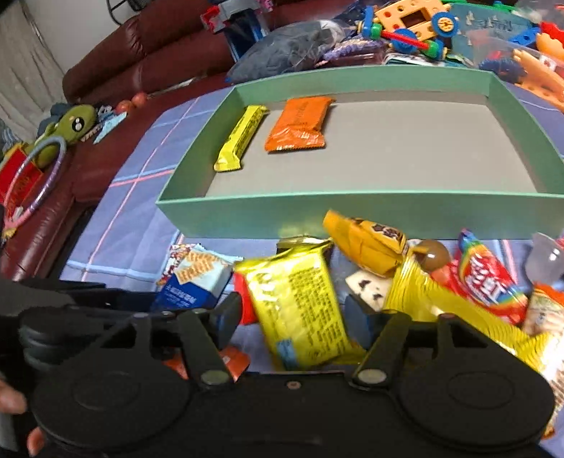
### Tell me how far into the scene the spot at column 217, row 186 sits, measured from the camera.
About 12.2 inches

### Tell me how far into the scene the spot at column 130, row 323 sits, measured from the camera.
About 3.0 inches

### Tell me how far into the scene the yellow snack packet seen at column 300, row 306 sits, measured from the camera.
About 6.2 inches

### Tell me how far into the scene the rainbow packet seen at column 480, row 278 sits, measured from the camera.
About 5.6 inches

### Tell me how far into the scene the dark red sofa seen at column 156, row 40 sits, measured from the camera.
About 37.5 inches

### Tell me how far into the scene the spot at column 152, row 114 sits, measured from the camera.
About 31.9 inches

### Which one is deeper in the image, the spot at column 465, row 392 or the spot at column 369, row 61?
The spot at column 369, row 61

